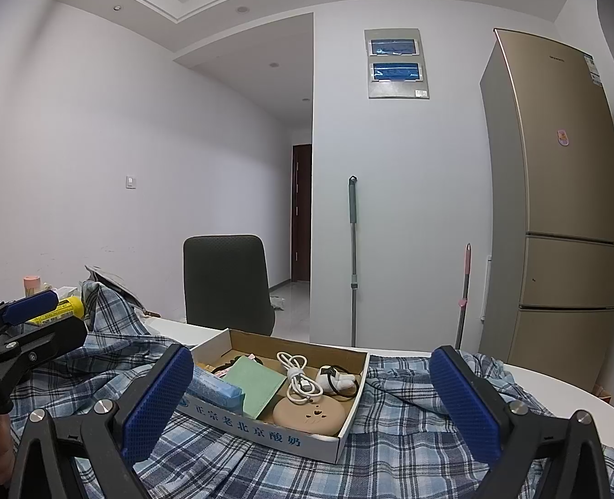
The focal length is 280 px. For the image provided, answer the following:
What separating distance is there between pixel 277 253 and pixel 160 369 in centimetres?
395.3

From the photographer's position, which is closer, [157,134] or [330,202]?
[330,202]

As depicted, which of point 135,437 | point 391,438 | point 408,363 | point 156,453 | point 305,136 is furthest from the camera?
point 305,136

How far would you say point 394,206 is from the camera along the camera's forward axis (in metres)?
1.352

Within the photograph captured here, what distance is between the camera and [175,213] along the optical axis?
7.098 ft

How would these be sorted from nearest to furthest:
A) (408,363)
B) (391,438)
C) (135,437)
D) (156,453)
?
1. (135,437)
2. (156,453)
3. (391,438)
4. (408,363)

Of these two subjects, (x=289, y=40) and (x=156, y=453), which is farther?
(x=289, y=40)

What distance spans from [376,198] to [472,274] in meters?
0.622

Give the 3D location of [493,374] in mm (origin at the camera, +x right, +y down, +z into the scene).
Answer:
(281, 184, 323)

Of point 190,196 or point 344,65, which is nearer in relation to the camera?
point 344,65

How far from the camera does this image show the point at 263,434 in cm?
23.0

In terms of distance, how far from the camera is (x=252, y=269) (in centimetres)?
116.5

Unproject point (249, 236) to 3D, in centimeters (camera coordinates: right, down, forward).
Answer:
(-23.8, -5.4, 115.5)

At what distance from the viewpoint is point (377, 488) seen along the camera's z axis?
0.171 m

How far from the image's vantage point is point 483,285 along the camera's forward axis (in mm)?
1210

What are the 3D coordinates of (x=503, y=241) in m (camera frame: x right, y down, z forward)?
(0.843, -0.046, 0.995)

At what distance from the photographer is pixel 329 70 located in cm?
139.5

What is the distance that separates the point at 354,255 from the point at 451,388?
1.357m

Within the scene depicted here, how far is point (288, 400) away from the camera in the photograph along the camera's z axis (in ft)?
0.980

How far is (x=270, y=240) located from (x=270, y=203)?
0.513 metres

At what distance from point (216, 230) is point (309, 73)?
1.853m

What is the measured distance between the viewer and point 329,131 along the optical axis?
1.436 metres

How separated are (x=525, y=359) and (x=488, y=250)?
0.614m
